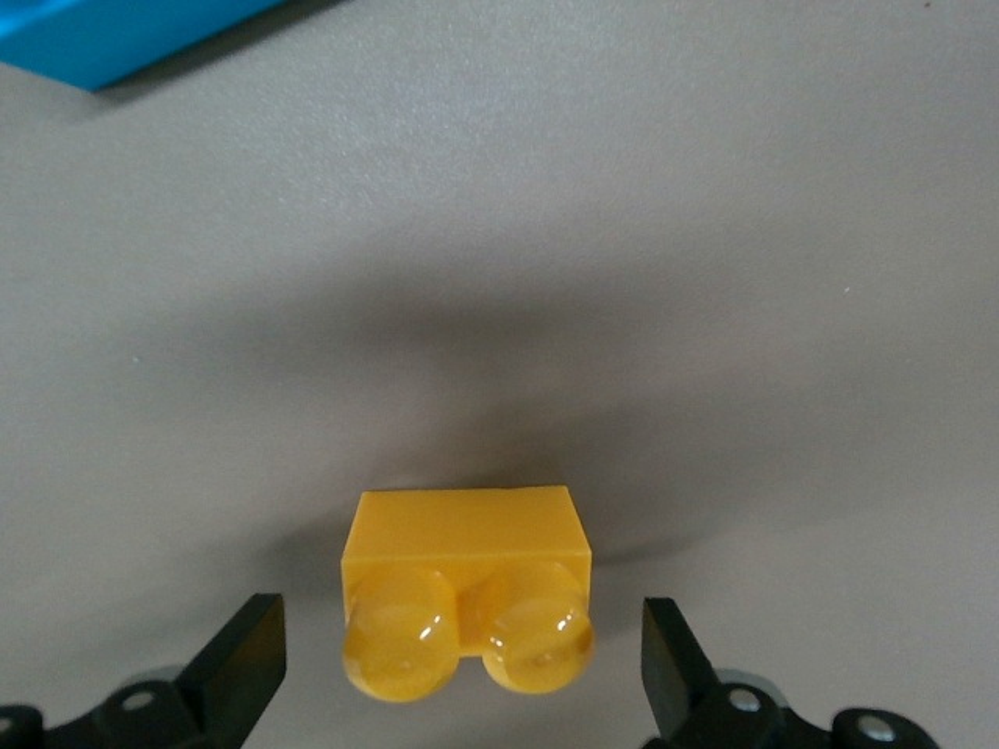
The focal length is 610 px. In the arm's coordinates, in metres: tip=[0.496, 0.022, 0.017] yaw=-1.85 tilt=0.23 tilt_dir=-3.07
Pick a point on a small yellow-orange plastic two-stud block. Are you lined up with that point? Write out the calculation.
Small yellow-orange plastic two-stud block: pixel (465, 589)
Where the gripper would land: (466, 609)
Gap right in the image ~ 0.000 m
Gap up in the image ~ 0.014 m
Image right, in the arm's axes = (cos(yaw), sin(yaw)) = (cos(-1.85), sin(-1.85)) = (-0.276, -0.961)
Image up, in the arm's axes = (-sin(yaw), cos(yaw)) = (0.961, -0.276)
Move = gap right * image right + gap up * image up = 0.000 * (-0.276, -0.961) + 0.014 * (0.961, -0.276) = (0.013, -0.004) m
Goal = tip + move = (0.496, 0.022) + (0.013, -0.004) = (0.509, 0.018) m
Distance to move = sqrt(0.013**2 + (-0.004)**2) = 0.014 m
Lined up (within 0.02 m)? 0.014 < 0.02, so yes
